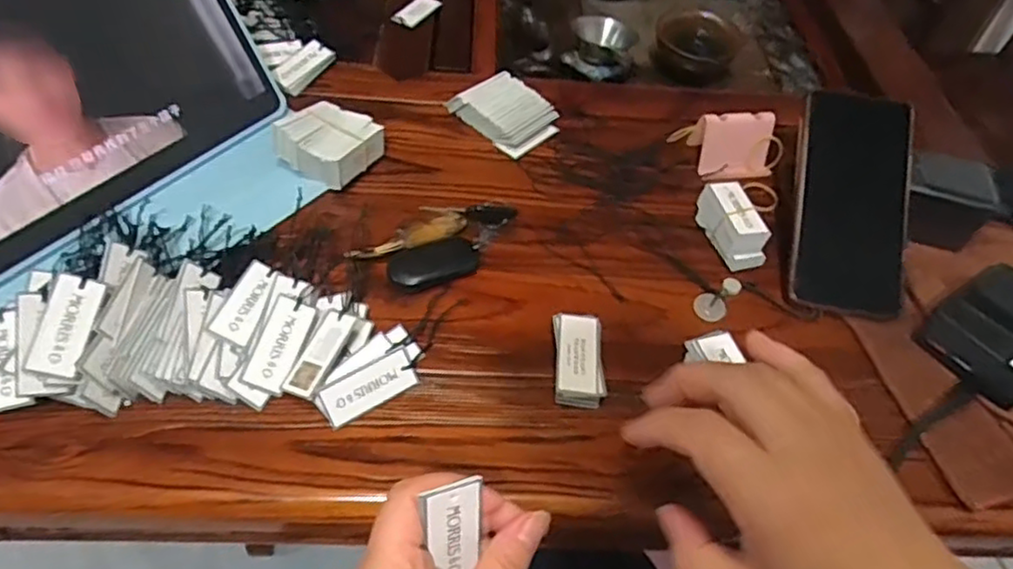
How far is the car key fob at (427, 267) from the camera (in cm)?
47.6
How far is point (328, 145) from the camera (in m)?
0.512
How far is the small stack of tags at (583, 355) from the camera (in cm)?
42.7
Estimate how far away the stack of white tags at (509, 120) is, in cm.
59.1
